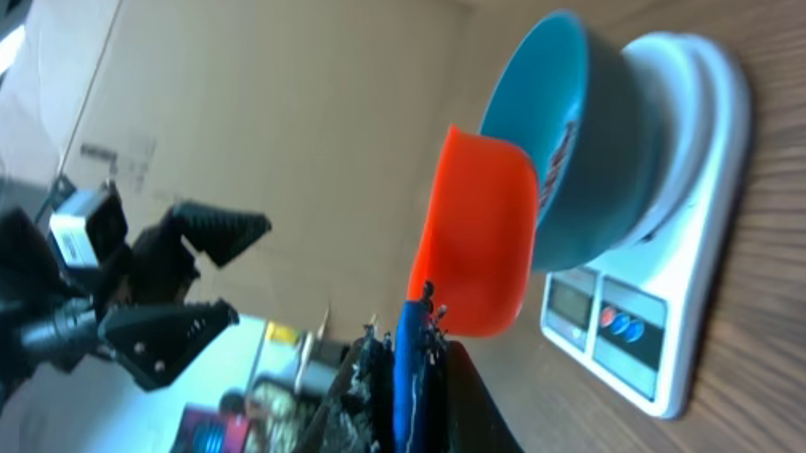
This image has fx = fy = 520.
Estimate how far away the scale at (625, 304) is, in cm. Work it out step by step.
Real size ≈ 21.3 cm
Edge pixels: (606, 382), (691, 36)
Size in pixels = √((691 - 606)² + (382 - 36)²) = 356 px
Distance = focal length × real size / size in pixels = 520 × 21.3 / 356 = 31.1 cm
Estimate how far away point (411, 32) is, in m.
1.089
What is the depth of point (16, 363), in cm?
39.5
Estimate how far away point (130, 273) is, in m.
0.387
